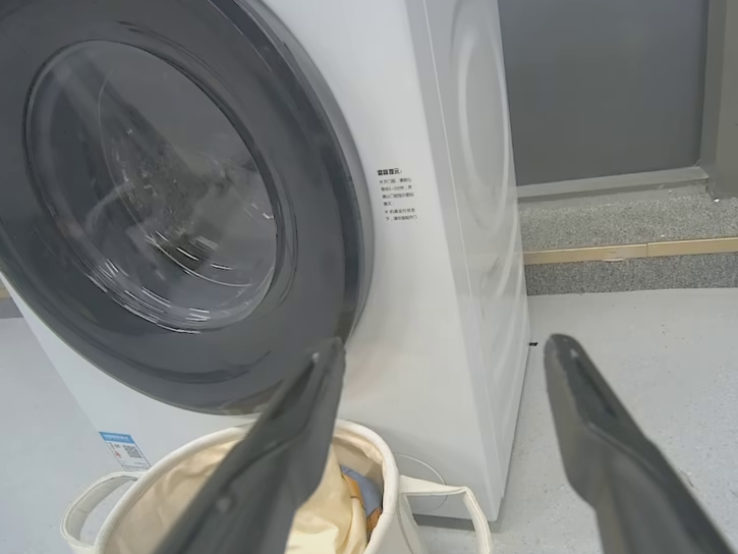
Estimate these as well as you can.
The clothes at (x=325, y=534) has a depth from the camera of 49.1 centimeters.
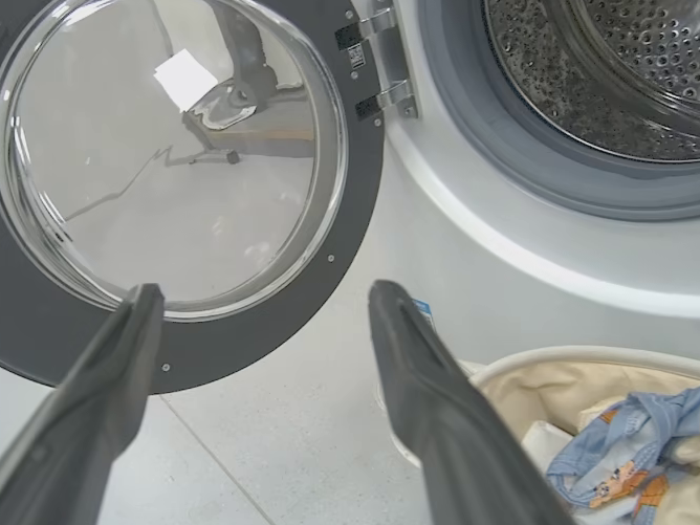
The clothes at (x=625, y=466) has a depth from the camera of 41.8 centimeters.
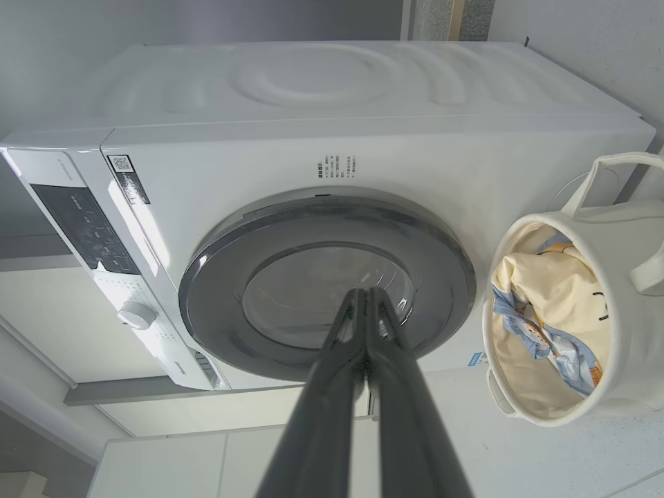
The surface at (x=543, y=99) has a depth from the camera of 48.3 centimeters.
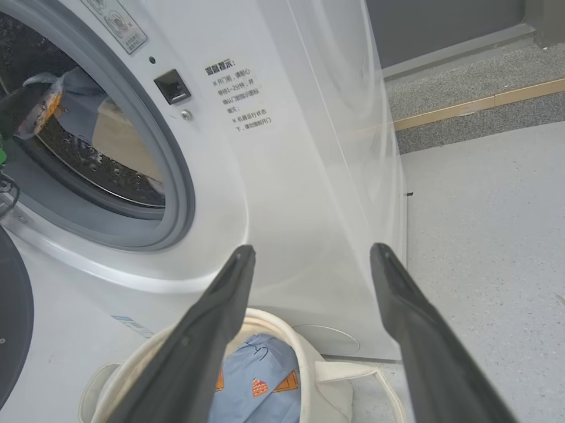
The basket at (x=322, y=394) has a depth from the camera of 31.7 centimeters.
